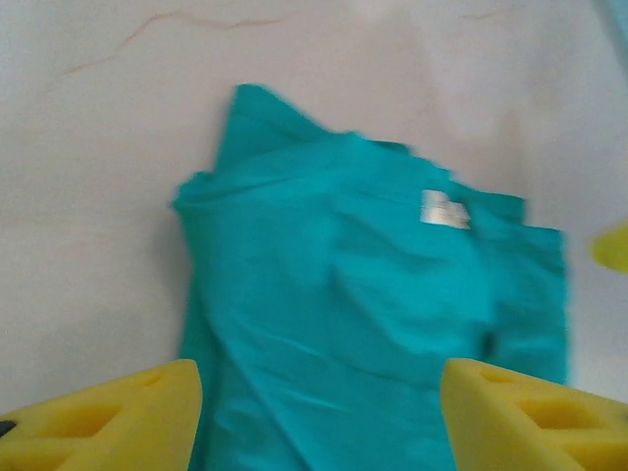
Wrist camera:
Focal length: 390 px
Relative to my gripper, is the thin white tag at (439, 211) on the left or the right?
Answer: right
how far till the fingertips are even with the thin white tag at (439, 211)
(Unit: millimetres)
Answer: 120 mm
